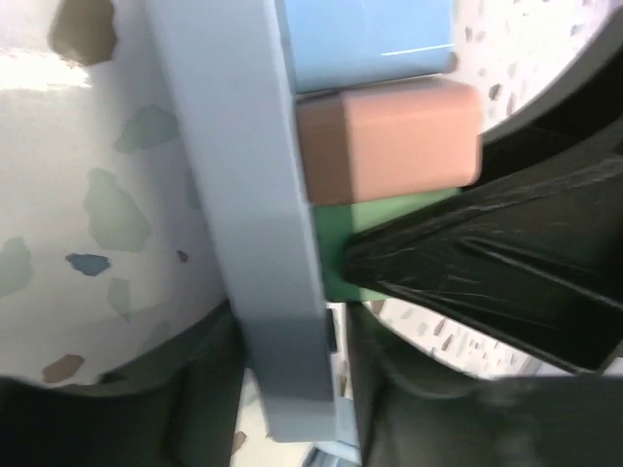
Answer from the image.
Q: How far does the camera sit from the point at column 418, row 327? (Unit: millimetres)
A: 280 millimetres.
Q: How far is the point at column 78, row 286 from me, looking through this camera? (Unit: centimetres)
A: Looks like 10.7 centimetres.
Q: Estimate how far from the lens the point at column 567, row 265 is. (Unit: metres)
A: About 0.110 metres.
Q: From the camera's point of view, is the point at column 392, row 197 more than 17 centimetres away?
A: nope
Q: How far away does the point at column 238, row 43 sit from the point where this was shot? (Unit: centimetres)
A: It's roughly 8.0 centimetres from the lens.
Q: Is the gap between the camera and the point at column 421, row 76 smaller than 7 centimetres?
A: nope
